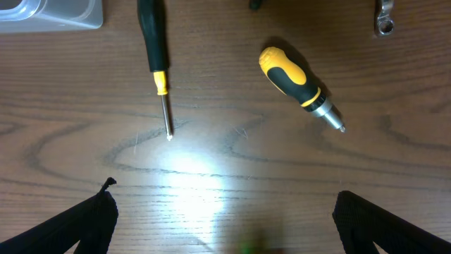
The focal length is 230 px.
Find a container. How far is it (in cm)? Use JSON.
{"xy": [27, 15], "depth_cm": 14.4}
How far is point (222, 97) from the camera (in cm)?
24.7
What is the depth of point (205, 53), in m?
0.238
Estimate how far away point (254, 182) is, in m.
0.266
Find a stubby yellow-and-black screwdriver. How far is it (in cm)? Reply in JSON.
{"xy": [284, 73], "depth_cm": 20.9}
